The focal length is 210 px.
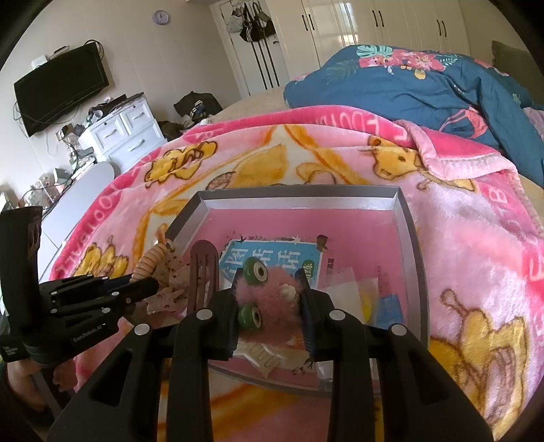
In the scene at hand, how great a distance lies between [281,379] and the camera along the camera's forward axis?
14.1cm

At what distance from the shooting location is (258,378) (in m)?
0.123

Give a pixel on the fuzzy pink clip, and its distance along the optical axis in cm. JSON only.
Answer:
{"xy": [272, 299], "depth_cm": 9.8}

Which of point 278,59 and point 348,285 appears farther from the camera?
point 278,59

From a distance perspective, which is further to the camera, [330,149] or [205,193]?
[330,149]

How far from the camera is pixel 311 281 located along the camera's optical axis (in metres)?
0.204

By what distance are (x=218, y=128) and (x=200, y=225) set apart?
437mm

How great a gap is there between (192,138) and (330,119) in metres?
0.437

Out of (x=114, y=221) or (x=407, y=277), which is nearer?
(x=407, y=277)

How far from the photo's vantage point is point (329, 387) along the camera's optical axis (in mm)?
126

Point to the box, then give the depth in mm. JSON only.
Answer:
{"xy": [408, 217], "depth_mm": 194}

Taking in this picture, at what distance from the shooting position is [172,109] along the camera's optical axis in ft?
5.939

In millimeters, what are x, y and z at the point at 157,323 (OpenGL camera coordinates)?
(-125, -111, -187)

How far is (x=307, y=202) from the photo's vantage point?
0.280 meters

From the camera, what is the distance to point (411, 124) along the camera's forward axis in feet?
0.994

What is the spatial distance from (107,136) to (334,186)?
1.445 meters

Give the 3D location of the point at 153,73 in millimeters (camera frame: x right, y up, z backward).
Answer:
(-1181, 1510, -1439)

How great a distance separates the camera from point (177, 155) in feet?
1.807

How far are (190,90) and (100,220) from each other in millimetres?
2267
